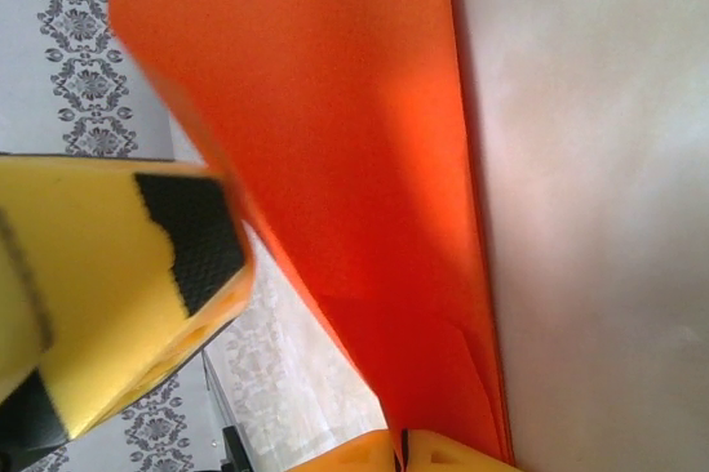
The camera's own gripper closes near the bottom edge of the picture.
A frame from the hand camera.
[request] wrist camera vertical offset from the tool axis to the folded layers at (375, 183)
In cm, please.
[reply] 5.0 up
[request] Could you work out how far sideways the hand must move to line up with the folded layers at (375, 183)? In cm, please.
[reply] 0.5 left
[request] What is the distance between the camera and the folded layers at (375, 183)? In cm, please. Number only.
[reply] 7.9
